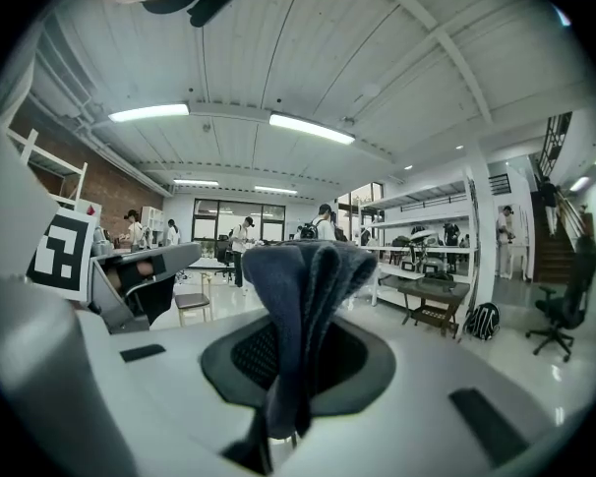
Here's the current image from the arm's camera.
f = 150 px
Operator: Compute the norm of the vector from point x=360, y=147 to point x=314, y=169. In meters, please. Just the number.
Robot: 1.504
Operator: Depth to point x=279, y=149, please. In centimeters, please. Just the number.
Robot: 267.0
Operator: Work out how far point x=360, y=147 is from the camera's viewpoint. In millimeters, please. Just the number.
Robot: 2177
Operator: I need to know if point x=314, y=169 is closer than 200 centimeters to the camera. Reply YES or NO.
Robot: NO
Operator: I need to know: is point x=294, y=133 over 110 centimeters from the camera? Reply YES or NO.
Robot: YES
